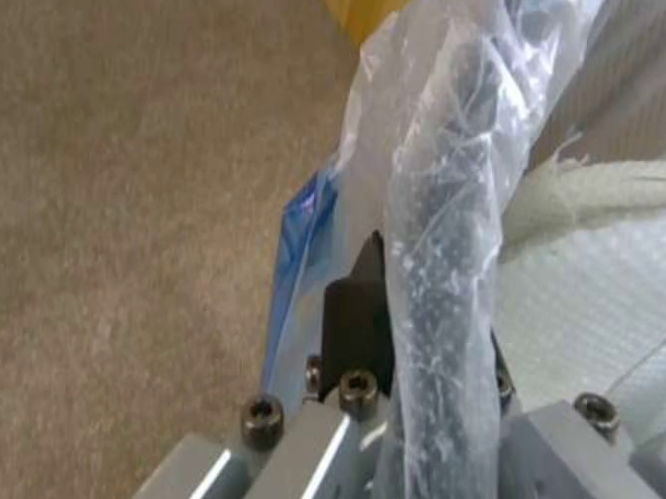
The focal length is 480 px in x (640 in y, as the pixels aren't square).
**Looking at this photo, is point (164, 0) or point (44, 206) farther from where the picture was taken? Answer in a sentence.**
When point (164, 0) and point (44, 206) are compared by camera distance, the farther is point (164, 0).

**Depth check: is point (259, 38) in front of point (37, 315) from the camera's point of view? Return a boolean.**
False

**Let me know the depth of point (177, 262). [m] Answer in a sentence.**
The estimated depth of point (177, 262) from the camera is 0.487 meters.

